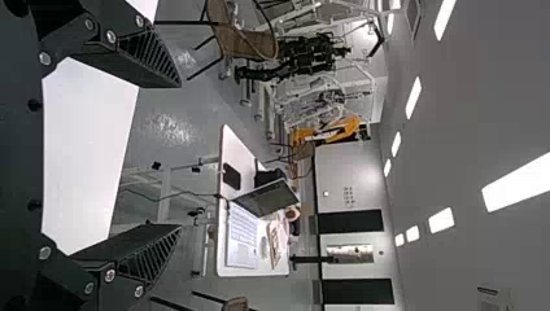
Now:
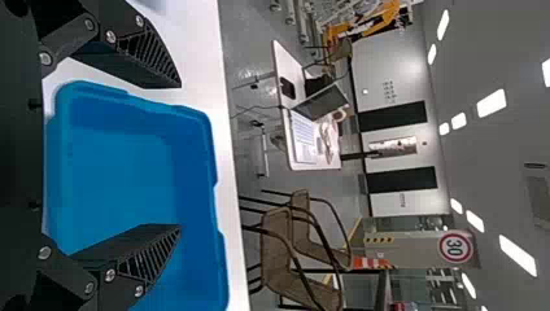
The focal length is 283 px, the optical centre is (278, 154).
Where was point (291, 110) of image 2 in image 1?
[230, 202]
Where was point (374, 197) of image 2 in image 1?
[328, 308]
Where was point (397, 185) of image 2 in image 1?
[353, 297]
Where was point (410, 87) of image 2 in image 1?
[368, 195]
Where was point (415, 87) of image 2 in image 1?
[373, 195]
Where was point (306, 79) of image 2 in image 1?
[258, 171]
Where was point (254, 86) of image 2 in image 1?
[196, 169]
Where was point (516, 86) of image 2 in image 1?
[462, 207]
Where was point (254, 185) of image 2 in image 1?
[186, 286]
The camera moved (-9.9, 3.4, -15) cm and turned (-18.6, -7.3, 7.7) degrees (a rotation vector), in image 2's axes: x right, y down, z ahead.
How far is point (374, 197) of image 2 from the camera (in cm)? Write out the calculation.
Match in image 1: (328, 308)
Lens distortion: small
Corrected for the turn = (328, 308) rotated by (18.6, 7.3, -7.7) degrees = (372, 197)
Parallax in x = 372 - 374 = -2 px, too small to triangulate
Depth by eye ≈ 677.6 cm
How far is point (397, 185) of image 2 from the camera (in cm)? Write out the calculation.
Match in image 1: (353, 297)
Lens distortion: small
Corrected for the turn = (353, 297) rotated by (18.6, 7.3, -7.7) degrees = (396, 186)
Parallax in x = 396 - 397 = -1 px, too small to triangulate
Depth by eye ≈ 663.7 cm
